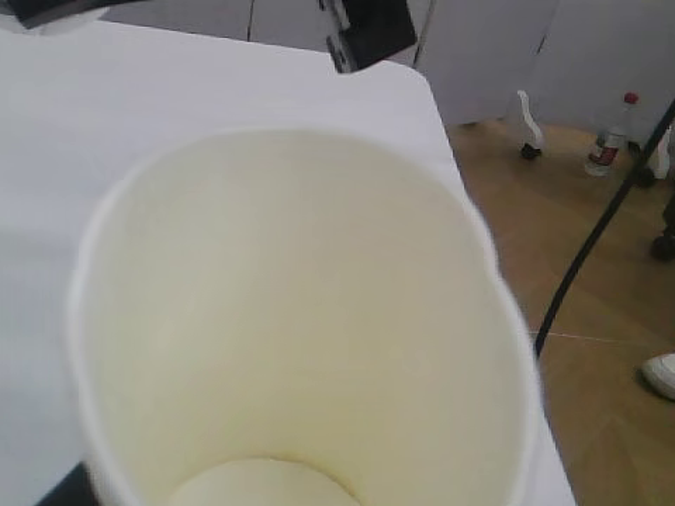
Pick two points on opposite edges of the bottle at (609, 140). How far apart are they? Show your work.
Physical span ≈ 24.2 cm
Opposite edges: (592, 175), (635, 93)
Span in the image = √((635 - 592)² + (175 - 93)²) = 93 px
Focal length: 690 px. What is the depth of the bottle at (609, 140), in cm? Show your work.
Distance from the camera = focal length × physical span / span in the image = 690 × 24.2 / 93 = 179.5 cm
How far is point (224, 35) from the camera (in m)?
1.57
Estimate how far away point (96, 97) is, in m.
0.41
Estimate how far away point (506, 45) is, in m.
1.77
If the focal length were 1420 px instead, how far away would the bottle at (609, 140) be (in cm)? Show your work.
Distance from the camera = focal length × physical span / span in the image = 1420 × 24.2 / 93 = 369.5 cm
